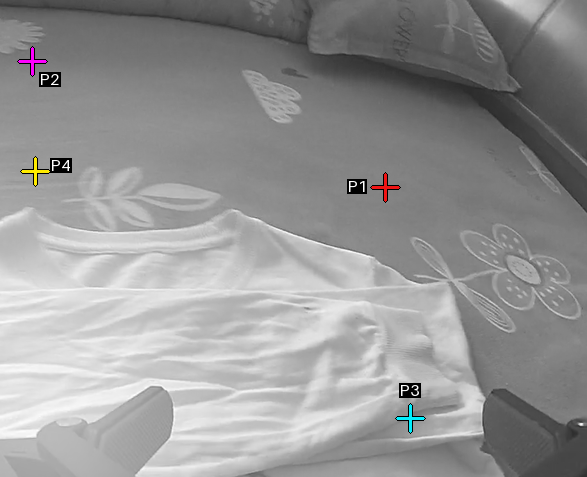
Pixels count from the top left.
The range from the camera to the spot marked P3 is 27.3cm.
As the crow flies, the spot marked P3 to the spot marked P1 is 28.8cm.
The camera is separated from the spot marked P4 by 34.6cm.
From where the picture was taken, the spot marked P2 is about 47.4cm away.
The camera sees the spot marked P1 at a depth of 50.7cm.
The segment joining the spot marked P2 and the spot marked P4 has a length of 22.4cm.
